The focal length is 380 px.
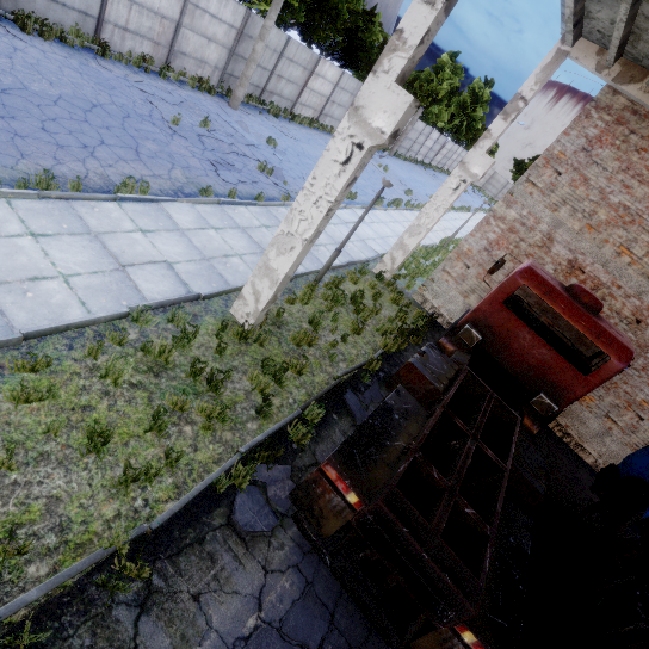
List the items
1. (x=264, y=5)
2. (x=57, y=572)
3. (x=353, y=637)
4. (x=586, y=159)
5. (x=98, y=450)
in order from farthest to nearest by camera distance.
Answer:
(x=264, y=5), (x=586, y=159), (x=353, y=637), (x=98, y=450), (x=57, y=572)

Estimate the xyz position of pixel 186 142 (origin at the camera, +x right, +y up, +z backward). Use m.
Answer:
(-4.54, 5.99, -12.26)

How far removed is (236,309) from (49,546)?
4.65 meters

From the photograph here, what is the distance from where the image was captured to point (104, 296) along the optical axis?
6184mm

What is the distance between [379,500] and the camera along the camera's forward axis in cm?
427

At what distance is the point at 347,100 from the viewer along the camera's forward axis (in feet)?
88.1

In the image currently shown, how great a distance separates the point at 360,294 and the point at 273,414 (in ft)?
19.4

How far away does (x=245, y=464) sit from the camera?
555cm

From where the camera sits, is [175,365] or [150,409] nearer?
[150,409]

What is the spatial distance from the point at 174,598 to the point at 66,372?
3.05 m

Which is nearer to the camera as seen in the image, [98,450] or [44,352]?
[98,450]

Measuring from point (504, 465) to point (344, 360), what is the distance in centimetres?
375

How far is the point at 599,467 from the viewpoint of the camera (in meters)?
12.0

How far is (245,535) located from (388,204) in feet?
63.1

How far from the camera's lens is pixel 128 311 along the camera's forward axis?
239 inches

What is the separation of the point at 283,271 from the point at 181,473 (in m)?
3.56

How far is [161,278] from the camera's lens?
7165mm

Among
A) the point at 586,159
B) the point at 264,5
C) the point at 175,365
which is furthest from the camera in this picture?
the point at 264,5

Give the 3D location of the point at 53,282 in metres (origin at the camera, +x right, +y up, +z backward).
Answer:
(-4.23, 0.67, -5.82)

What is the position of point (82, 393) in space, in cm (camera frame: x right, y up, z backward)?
(-316, -89, -494)

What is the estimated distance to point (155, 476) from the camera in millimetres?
4718

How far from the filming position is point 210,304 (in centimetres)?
749

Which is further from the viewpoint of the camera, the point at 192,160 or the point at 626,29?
the point at 192,160
